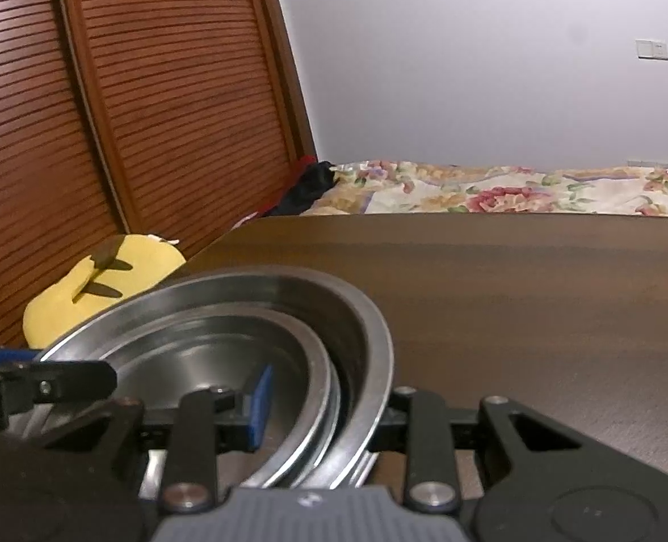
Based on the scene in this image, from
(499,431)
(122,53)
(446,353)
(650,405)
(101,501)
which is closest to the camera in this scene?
(101,501)

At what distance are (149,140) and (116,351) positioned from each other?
874 millimetres

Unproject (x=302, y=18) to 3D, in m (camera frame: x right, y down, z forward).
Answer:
(-0.162, -1.445, 2.085)

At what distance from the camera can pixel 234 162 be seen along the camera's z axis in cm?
118.3

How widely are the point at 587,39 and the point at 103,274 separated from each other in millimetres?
2140

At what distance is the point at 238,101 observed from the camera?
46.24 inches

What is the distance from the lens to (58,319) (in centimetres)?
61.6

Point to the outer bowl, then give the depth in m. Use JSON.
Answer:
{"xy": [369, 350], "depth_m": 0.128}

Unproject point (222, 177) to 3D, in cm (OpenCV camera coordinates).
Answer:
(-31.5, -26.8, 114.3)

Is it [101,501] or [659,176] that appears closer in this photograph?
[101,501]

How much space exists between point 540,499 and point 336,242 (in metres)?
0.394

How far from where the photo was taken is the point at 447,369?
239 mm

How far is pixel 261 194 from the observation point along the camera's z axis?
1310 millimetres

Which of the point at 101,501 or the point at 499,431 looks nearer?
the point at 101,501

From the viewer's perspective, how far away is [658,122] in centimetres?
150.0

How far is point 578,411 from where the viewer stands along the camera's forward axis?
0.184 metres

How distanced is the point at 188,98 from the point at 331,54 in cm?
141.4

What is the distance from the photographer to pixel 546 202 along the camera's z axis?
1.080 metres
